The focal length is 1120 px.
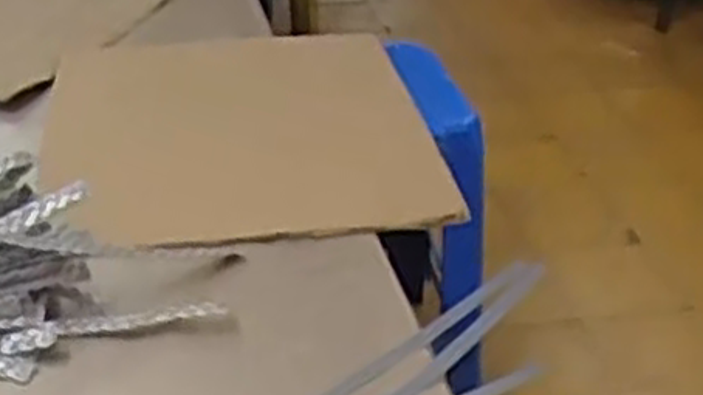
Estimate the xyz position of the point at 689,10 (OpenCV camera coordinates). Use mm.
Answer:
(784, -435, 2718)

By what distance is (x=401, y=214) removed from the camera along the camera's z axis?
3.647ft

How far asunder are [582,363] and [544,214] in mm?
251

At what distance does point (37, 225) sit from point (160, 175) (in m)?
0.448

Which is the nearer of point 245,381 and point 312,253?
point 245,381

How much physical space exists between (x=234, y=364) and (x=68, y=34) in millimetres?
474

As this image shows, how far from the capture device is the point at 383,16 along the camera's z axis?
2787 millimetres

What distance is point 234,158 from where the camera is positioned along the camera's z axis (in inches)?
40.39

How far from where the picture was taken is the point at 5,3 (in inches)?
38.49

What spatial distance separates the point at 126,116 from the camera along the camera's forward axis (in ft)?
3.226

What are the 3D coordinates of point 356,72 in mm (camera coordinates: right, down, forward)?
(4, -105, 948)

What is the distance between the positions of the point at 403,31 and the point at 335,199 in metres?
1.869

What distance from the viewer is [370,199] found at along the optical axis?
3.542 feet

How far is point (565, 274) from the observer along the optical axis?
1.771m

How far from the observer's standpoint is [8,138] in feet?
2.577

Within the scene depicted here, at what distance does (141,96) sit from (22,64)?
105 mm

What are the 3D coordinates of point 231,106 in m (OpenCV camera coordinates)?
(-0.105, -0.080, 0.973)

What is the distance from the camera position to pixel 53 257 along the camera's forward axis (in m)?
0.584

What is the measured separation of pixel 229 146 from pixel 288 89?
0.091 meters
